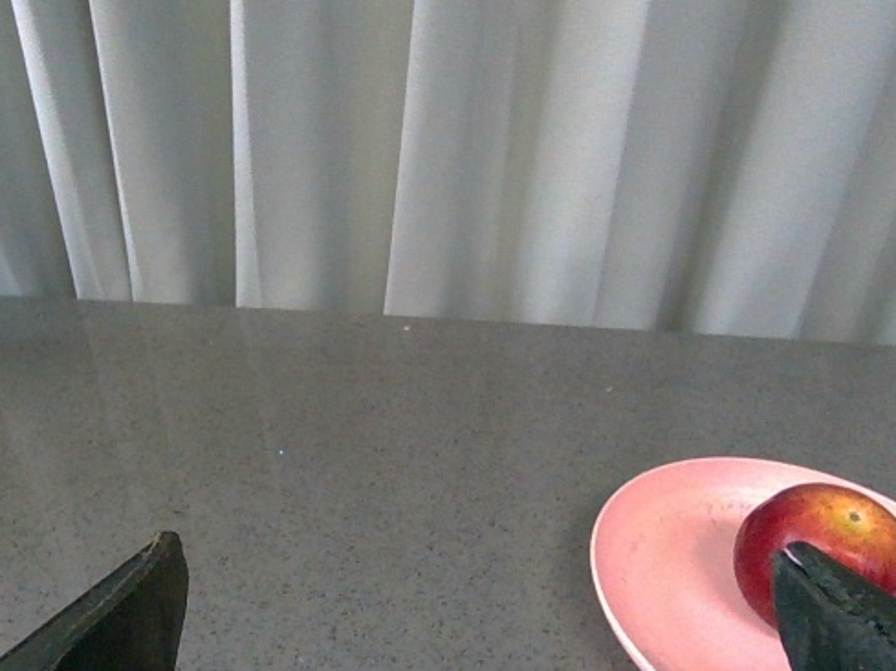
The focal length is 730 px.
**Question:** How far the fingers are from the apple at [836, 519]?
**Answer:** 33.7 centimeters.

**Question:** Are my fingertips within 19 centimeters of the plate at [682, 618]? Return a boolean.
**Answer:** False

